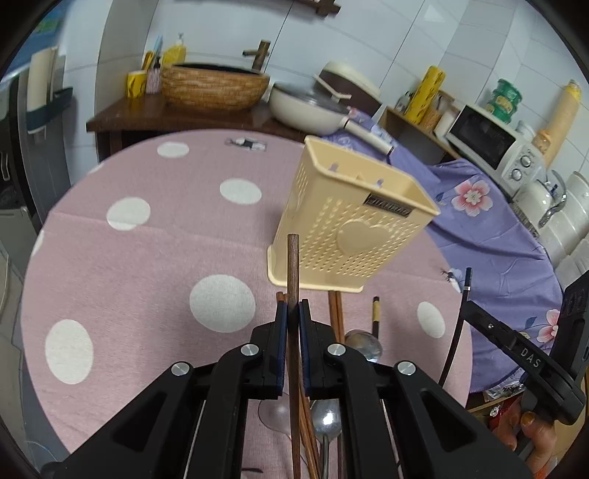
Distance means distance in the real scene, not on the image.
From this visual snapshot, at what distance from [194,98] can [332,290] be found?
63.1cm

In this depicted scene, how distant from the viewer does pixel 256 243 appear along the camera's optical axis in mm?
298

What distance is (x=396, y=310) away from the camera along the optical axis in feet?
0.98

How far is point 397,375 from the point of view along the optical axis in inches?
2.45

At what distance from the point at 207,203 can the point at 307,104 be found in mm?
475

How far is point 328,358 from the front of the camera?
2.96 inches

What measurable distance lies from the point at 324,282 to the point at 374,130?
648 mm

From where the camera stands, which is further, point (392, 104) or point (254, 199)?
point (392, 104)

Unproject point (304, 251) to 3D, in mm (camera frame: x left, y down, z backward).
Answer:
(-10, 4, -226)

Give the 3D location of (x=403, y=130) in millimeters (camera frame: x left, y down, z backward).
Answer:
(-662, -709, -1118)

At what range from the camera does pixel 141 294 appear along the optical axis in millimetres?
194

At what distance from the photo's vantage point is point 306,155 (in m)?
0.18

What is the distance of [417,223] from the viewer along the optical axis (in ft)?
0.66

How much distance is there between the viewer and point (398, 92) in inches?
37.49

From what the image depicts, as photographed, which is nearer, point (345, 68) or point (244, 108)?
point (244, 108)

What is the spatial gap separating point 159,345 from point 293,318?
14.7cm

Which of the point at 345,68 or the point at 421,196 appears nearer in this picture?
the point at 421,196

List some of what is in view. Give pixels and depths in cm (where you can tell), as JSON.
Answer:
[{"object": "white microwave", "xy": [493, 141]}, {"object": "purple floral cloth", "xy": [489, 228]}, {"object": "cream utensil holder", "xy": [346, 217], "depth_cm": 19.0}, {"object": "cream frying pan", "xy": [309, 107], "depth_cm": 58.2}, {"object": "brown wooden chopstick", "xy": [293, 265], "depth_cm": 11.9}, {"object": "woven basin", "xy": [215, 86], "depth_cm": 48.3}]
